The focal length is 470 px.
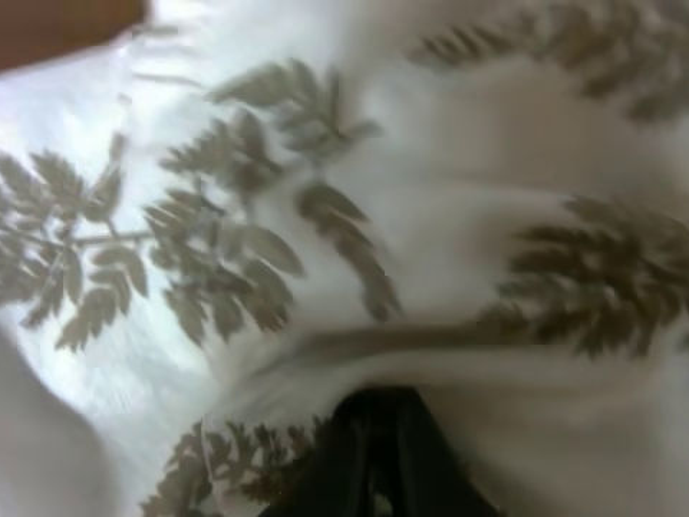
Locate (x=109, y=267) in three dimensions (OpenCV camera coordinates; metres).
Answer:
(-0.051, 0.002, 0.107)

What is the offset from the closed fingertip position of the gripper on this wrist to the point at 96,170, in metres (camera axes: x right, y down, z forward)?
(-0.063, -0.055, 0.015)

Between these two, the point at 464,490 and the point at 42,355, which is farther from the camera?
the point at 42,355

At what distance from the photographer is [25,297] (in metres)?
0.110

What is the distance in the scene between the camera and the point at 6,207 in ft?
0.367

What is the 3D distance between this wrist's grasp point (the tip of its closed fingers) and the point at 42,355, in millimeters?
76

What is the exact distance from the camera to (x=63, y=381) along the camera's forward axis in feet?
0.350

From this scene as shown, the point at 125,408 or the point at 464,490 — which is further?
the point at 125,408

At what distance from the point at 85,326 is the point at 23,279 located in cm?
1.9

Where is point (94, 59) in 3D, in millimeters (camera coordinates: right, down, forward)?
(-60, -48, 115)

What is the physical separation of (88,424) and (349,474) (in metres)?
0.070

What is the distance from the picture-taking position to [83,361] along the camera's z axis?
10.6 centimetres

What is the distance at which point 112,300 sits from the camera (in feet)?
0.348

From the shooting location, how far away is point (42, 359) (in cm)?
10.8

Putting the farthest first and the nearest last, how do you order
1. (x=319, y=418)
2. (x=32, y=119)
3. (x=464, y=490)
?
(x=32, y=119) → (x=319, y=418) → (x=464, y=490)

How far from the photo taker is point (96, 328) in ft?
0.348

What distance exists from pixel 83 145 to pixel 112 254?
2.7cm

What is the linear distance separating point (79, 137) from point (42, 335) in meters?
0.046

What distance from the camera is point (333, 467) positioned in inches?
2.52

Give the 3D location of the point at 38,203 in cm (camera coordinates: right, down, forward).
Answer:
(-6.9, -1.3, 11.1)

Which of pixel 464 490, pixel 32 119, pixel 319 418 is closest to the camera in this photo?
pixel 464 490

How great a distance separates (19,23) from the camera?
12.0cm

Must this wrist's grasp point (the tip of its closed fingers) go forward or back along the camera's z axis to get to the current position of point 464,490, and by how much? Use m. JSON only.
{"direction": "back", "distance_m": 0.037}

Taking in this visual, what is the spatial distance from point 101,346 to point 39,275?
2.2cm

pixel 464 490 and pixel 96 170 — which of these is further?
pixel 96 170
